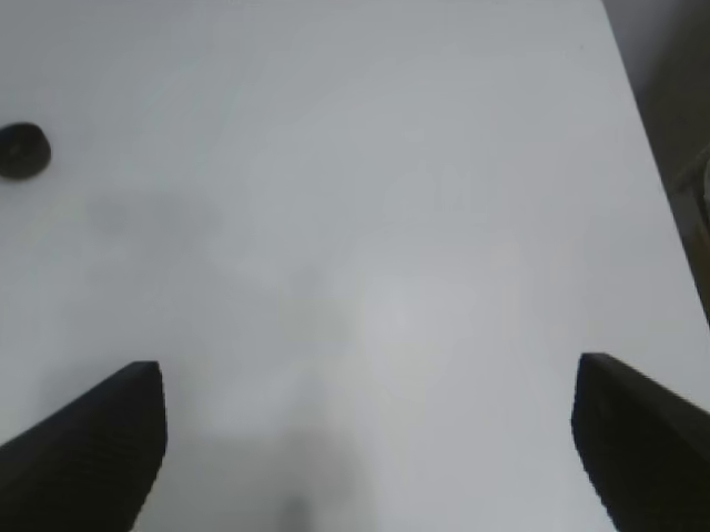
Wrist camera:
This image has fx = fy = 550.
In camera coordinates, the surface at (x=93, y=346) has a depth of 434 mm.
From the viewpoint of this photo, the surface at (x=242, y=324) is 450 mm away.
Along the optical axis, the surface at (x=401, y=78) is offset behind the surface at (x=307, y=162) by 89 mm.
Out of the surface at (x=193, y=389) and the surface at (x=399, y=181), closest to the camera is the surface at (x=193, y=389).
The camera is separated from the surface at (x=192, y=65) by 650 mm.
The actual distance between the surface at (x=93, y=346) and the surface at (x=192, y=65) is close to 360 mm.
